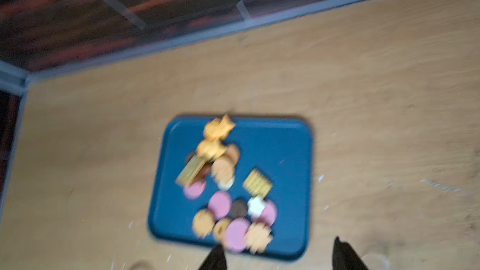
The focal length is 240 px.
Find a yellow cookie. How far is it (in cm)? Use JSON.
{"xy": [211, 149], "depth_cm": 44.4}
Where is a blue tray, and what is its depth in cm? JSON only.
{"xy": [274, 142], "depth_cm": 43.8}
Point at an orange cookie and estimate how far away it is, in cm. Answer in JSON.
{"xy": [204, 221], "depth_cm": 41.9}
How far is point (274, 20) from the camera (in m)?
0.509
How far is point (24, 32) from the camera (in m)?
0.515
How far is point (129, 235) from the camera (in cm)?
46.5
